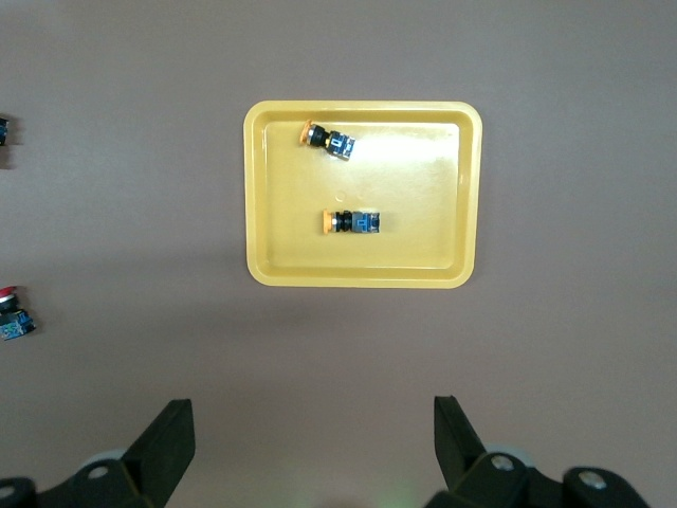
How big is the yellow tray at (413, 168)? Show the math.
Physical size ≈ 33.3 cm
Opposite edges: (246, 193), (477, 195)
Apparent size = sqrt((477 - 246)^2 + (195 - 193)^2) = 231 px
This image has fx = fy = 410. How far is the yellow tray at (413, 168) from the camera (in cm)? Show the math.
Distance = focal length * physical size / apparent size = 410 * 33.3 / 231 = 59.1 cm
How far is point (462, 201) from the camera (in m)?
0.597
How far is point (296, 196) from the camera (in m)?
0.614
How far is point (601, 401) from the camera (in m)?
0.649
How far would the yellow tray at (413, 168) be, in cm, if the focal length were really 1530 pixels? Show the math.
Distance = focal length * physical size / apparent size = 1530 * 33.3 / 231 = 220.6 cm
